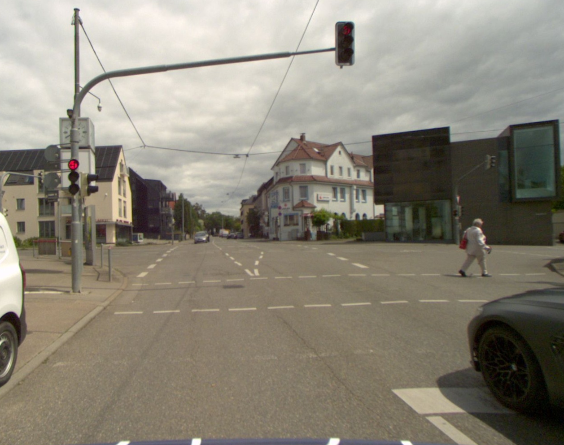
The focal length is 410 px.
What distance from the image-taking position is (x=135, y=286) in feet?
37.5

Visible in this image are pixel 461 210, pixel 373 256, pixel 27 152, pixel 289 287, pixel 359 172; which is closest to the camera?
pixel 289 287

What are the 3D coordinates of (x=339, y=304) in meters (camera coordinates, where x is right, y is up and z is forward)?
(1.09, -1.70, 8.78)

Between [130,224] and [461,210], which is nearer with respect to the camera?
[461,210]

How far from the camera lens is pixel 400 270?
585 inches

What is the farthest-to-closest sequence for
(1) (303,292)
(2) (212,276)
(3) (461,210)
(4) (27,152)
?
(4) (27,152) > (3) (461,210) > (2) (212,276) > (1) (303,292)

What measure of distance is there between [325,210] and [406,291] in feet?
141

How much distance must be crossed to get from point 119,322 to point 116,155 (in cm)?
4635

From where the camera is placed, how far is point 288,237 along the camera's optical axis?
5298 centimetres

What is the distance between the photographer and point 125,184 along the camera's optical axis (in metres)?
52.2

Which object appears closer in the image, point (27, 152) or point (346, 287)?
point (346, 287)

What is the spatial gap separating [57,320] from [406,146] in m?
36.6

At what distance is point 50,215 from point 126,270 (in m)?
34.8

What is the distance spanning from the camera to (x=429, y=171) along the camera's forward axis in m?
38.8

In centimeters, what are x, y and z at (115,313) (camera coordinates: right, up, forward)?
(-339, -186, 776)

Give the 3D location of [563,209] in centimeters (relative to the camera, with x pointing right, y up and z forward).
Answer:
(2959, 134, 5200)

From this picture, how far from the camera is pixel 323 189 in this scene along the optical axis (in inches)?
2129

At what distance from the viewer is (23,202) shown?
43547mm

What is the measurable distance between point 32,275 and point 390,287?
1118cm

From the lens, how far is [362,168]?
6092 centimetres

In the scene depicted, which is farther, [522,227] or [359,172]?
[359,172]

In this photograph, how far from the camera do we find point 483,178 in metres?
38.3

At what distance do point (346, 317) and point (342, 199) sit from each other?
50.2 m
